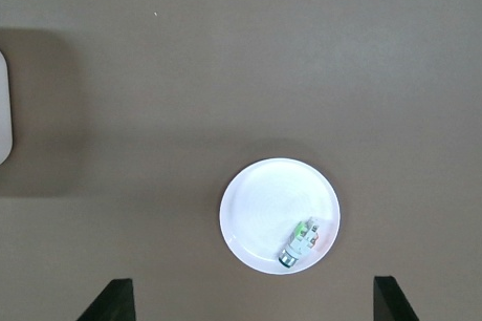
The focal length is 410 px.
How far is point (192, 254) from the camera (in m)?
0.645
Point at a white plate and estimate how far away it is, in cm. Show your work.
Location: (275, 193)
Endpoints: (220, 216), (340, 216)
Size in the image = 340 - 220 = 120 px
True size ≈ 18.4 cm
Distance from the camera = focal length × true size / size in the image = 410 × 18.4 / 120 = 62.9 cm
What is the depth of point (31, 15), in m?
0.597
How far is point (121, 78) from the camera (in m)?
0.609
